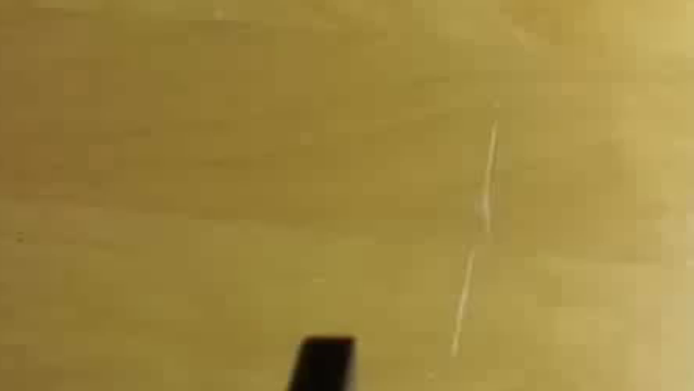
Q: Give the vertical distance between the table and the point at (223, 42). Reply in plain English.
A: Its height is 0 mm.
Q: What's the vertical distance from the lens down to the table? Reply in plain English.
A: The camera is at 342 mm.
